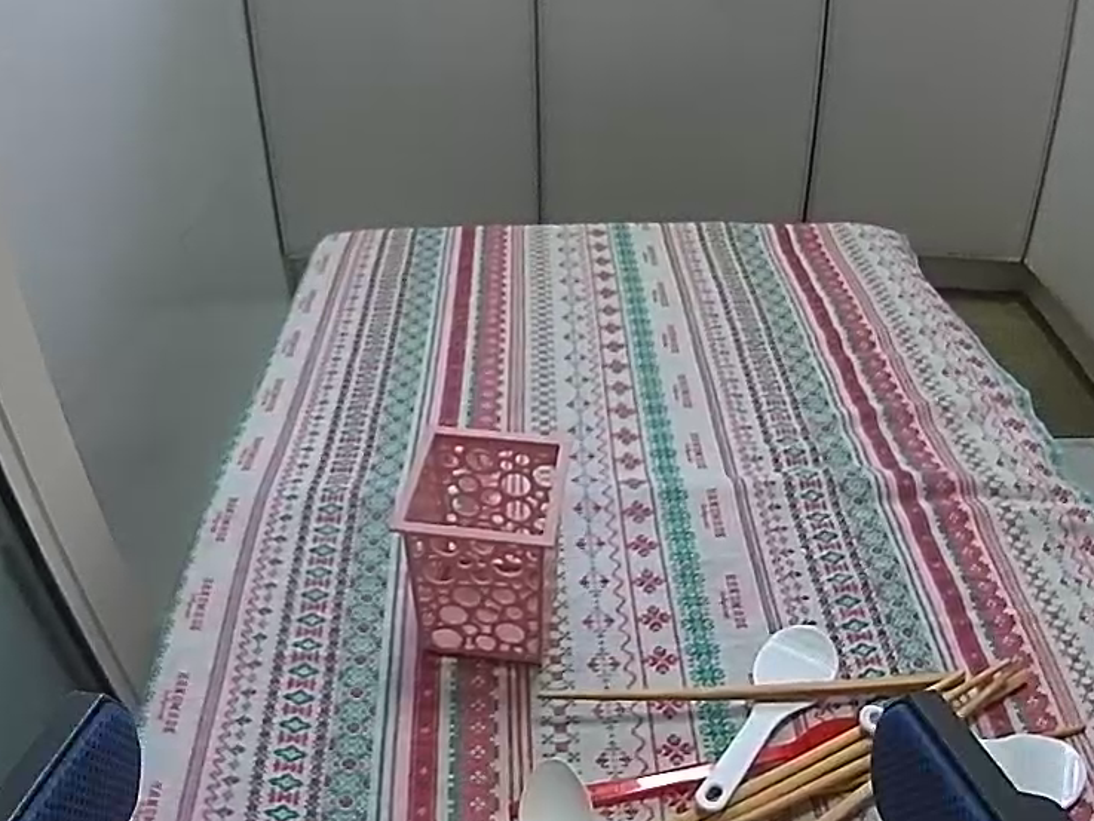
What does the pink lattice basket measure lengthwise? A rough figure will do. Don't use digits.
Twelve centimetres
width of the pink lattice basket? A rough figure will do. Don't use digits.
Seven centimetres
